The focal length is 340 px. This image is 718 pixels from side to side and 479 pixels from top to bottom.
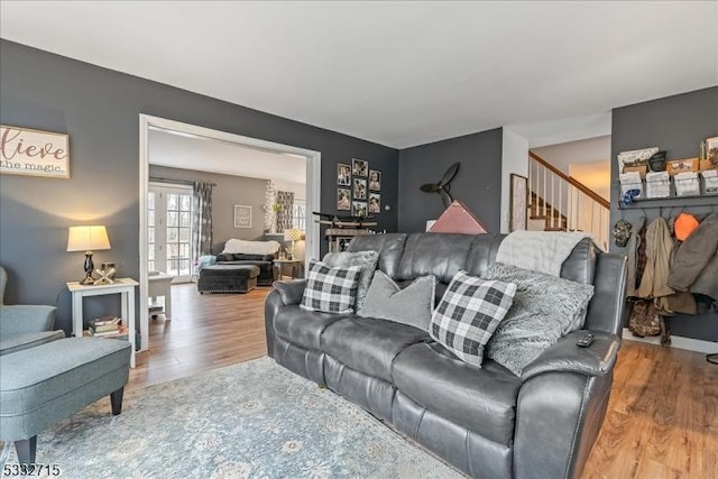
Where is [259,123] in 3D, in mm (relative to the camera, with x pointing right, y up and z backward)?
(-1140, 1327, -3928)

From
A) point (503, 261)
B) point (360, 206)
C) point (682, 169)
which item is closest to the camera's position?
point (503, 261)

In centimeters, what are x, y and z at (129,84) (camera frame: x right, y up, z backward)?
(-202, 137, -302)

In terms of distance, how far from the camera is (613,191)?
12.4 ft

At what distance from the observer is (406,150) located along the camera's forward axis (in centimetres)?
568

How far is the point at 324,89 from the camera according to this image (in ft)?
10.8

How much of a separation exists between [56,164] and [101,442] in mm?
2138

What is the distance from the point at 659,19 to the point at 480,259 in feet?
6.18

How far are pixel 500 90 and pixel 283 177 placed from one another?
5.86 metres

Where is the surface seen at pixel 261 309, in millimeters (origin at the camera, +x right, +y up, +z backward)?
(-1377, -987, -4852)

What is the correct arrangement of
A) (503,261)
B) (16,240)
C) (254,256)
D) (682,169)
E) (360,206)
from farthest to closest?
(254,256), (360,206), (682,169), (16,240), (503,261)

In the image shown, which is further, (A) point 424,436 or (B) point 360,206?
(B) point 360,206

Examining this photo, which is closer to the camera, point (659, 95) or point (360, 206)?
point (659, 95)

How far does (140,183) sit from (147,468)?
240cm

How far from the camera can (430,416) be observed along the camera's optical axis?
1.58 m

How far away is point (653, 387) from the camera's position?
245 centimetres

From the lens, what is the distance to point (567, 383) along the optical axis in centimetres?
117

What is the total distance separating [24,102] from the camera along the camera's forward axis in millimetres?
2521

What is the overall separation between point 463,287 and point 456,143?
374 cm

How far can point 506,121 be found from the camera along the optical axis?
4.21 m

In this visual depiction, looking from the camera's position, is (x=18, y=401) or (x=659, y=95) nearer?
(x=18, y=401)

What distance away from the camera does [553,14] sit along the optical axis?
2.10 metres

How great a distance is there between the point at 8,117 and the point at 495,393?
3584 mm
